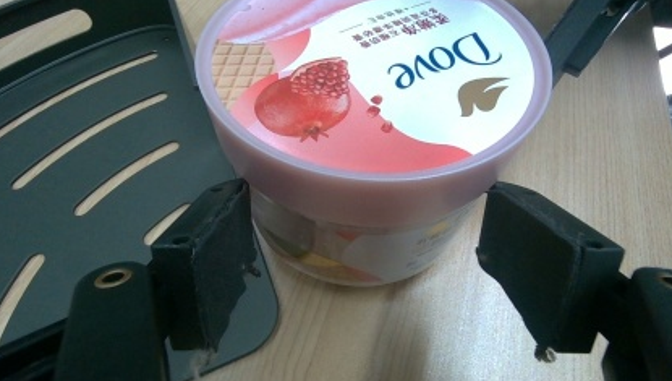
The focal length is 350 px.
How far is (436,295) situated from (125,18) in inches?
9.70

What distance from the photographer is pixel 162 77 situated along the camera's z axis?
0.690ft

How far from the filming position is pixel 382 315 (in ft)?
0.443

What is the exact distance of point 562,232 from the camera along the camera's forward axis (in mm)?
66

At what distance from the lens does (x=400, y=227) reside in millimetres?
82

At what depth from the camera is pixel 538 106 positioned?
7.7cm

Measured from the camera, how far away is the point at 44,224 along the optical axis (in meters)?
0.160

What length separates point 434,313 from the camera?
0.444 feet

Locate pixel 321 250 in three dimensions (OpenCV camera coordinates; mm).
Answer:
(-4, 16, 95)

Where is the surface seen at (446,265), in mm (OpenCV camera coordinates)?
(46, 31, 145)

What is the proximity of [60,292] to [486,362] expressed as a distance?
0.555ft

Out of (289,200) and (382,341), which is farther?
(382,341)

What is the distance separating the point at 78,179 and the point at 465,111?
18.3cm

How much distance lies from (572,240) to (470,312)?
0.082 meters

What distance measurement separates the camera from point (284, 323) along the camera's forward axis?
0.441 feet

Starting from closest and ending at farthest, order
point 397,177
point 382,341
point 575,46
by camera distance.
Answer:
point 397,177 → point 575,46 → point 382,341

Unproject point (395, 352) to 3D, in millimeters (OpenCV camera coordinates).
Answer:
(22, 59, 128)

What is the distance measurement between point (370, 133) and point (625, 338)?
57mm

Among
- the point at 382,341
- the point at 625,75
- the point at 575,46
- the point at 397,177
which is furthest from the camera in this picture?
the point at 625,75

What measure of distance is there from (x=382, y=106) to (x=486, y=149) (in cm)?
2.4

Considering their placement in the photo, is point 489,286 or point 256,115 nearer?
point 256,115

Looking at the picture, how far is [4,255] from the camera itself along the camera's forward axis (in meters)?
0.153

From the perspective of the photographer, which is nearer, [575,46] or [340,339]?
[575,46]
